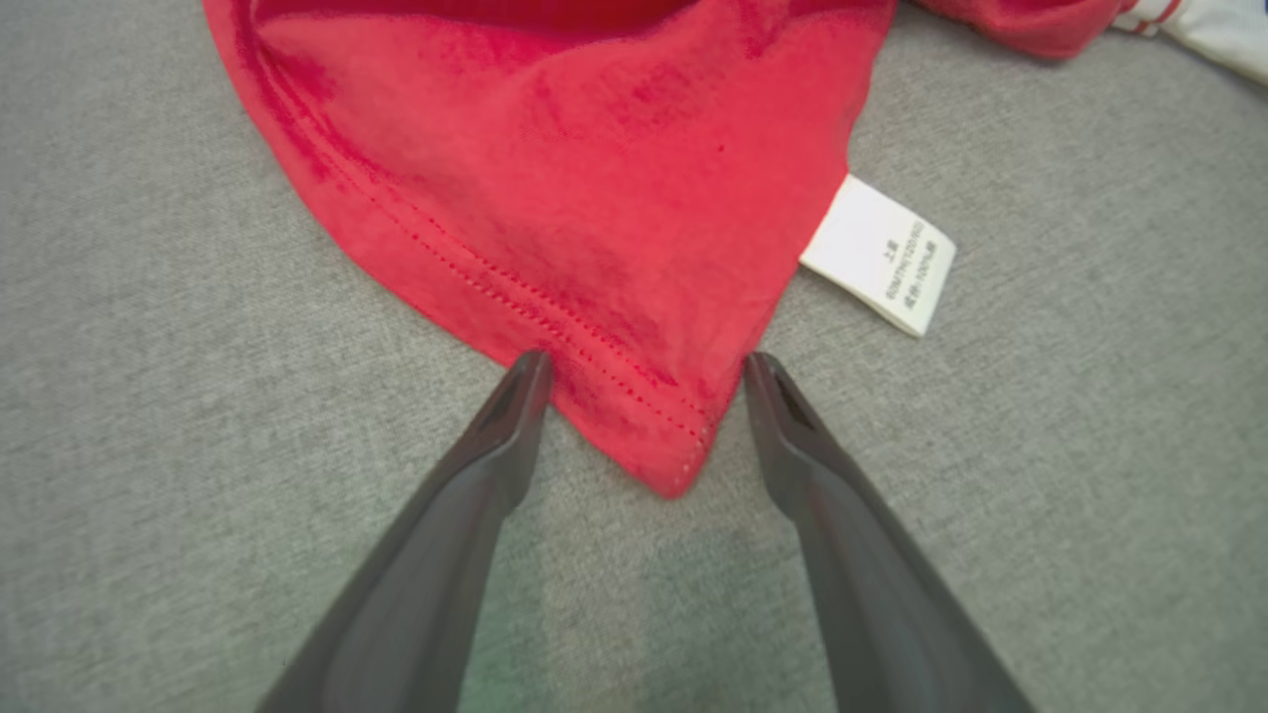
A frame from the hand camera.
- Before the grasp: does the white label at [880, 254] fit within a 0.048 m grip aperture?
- Yes.
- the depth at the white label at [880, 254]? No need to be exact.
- 10 cm.
